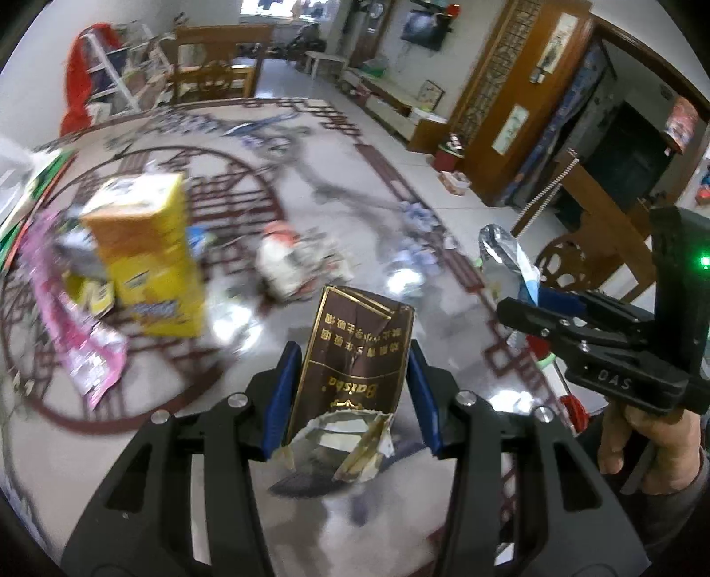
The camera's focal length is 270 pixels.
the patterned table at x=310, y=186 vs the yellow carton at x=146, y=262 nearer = The yellow carton.
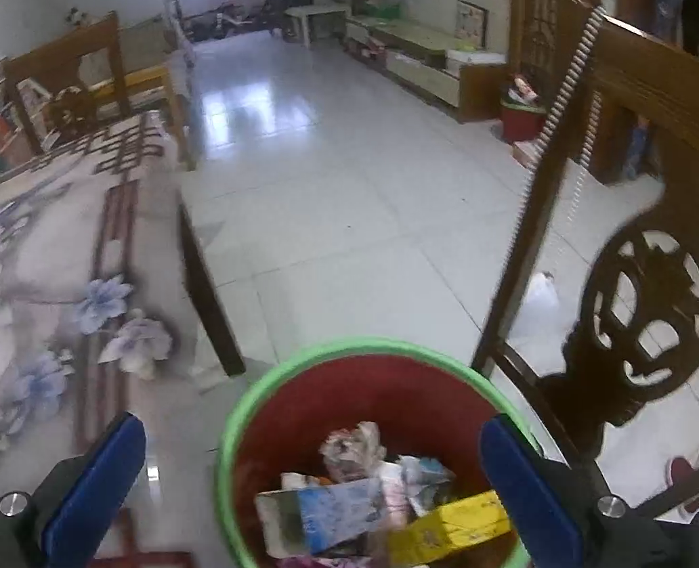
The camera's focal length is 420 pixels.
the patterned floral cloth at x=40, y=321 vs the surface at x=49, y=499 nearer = The surface at x=49, y=499.
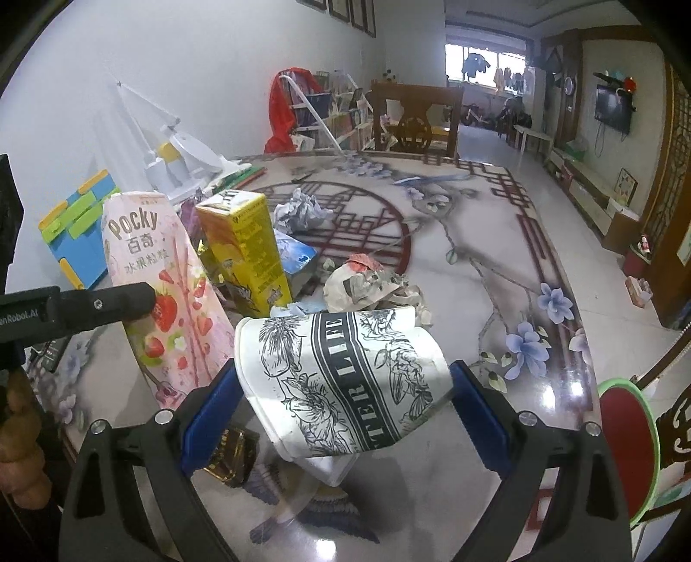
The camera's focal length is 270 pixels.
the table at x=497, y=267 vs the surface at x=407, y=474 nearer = The surface at x=407, y=474.
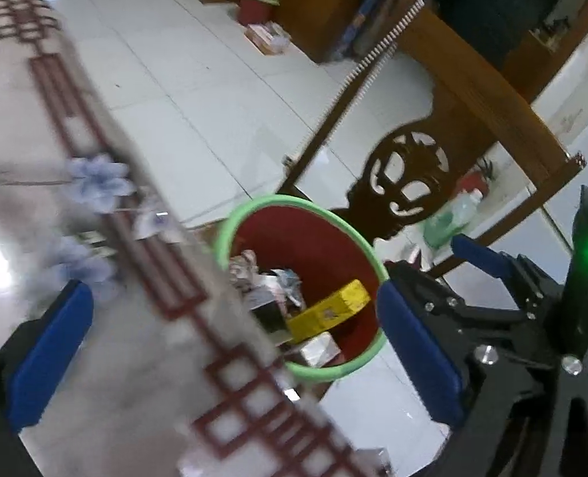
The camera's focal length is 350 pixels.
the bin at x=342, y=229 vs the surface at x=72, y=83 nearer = The surface at x=72, y=83.
